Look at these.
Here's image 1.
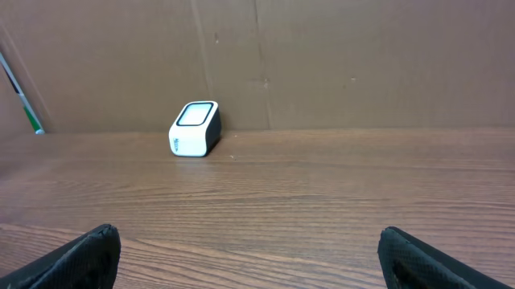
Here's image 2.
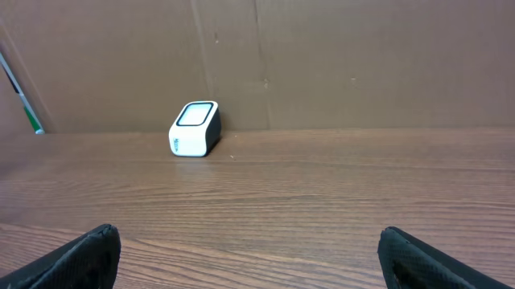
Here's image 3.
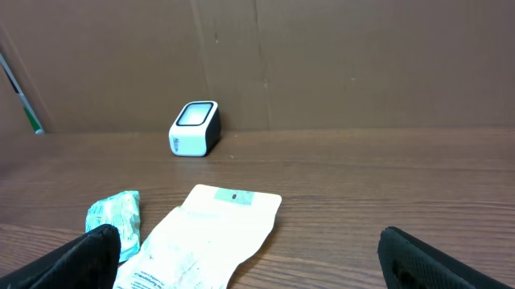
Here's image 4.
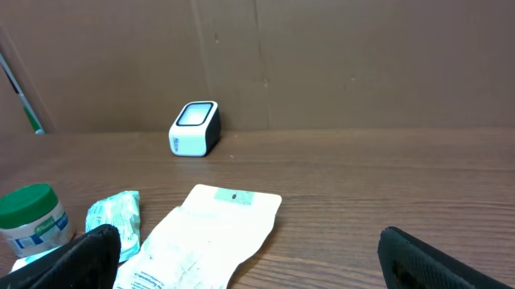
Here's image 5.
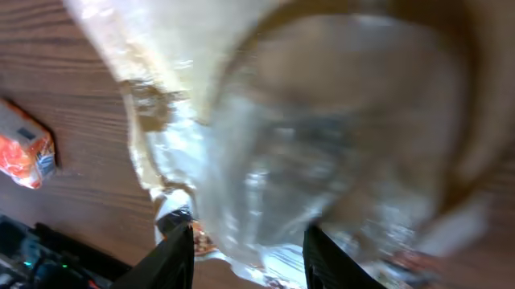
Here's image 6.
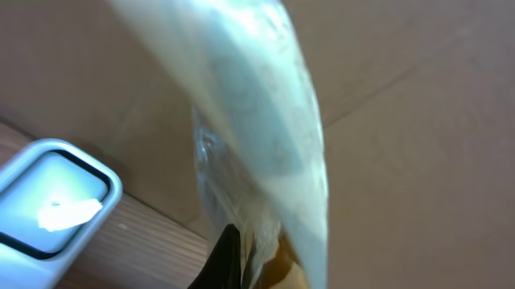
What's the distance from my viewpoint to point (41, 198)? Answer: 22.3 centimetres
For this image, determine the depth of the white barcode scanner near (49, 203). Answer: 22.5 centimetres
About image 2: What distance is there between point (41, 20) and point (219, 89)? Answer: 53.6 centimetres
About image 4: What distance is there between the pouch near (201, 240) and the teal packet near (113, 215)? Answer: 14.7 centimetres
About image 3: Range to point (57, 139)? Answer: 80.9 centimetres
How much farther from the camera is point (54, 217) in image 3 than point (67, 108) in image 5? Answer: 25.7 centimetres
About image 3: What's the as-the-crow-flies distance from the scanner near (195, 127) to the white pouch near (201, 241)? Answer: 29.4 centimetres
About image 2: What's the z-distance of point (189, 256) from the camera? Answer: 32.4 centimetres
